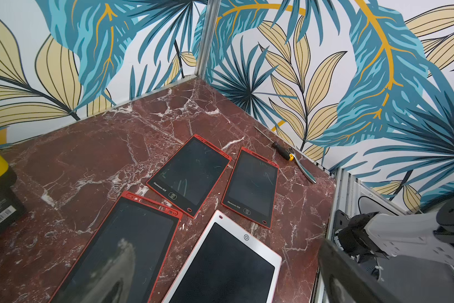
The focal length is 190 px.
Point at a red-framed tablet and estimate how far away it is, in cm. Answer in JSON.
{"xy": [113, 275], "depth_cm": 7.6}
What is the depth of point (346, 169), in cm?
74.3
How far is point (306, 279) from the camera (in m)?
0.43
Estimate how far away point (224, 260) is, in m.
0.40
